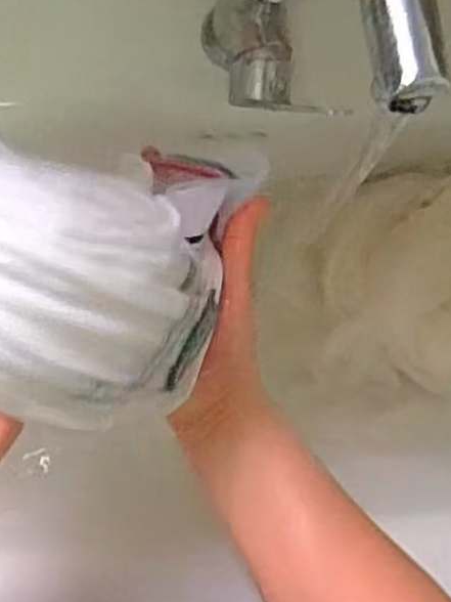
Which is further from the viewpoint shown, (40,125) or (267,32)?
(40,125)

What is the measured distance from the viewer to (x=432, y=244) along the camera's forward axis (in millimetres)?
580

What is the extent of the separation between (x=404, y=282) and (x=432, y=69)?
0.305m

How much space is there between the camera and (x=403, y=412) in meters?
0.624

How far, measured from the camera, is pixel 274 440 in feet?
1.360

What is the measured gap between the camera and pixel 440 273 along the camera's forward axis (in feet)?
1.873

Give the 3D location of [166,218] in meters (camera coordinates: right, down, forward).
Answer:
(-0.025, -0.034, 0.322)

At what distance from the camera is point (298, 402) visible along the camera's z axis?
2.061 feet

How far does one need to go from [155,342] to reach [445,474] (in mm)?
379

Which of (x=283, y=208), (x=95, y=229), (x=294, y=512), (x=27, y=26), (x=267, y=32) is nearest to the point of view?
(x=95, y=229)

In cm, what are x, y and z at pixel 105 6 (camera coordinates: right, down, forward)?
(-8.6, -21.1, 55.2)

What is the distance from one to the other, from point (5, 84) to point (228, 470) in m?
0.337

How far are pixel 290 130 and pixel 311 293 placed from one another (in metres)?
0.128

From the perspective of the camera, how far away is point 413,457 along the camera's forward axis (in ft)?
2.032

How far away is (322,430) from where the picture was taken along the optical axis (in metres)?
0.624

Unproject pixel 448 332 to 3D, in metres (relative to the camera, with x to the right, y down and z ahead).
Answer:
(0.168, 0.024, 0.595)

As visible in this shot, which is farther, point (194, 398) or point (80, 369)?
point (194, 398)

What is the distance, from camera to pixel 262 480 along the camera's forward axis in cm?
41.0

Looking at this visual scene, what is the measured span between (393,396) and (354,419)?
0.036 m

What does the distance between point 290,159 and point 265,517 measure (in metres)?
0.301

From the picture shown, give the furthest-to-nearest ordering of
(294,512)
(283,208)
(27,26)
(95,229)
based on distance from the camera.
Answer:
(283,208), (27,26), (294,512), (95,229)

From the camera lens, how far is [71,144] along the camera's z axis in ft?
1.960

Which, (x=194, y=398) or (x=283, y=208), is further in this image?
(x=283, y=208)
